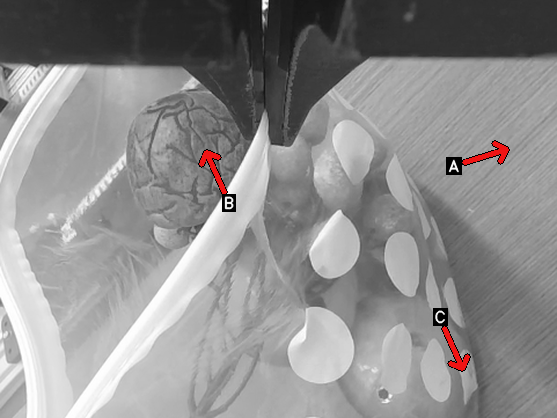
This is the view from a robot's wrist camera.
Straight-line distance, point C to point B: 180 mm.
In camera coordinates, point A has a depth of 314 mm.
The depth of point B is 197 mm.
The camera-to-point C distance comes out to 252 mm.
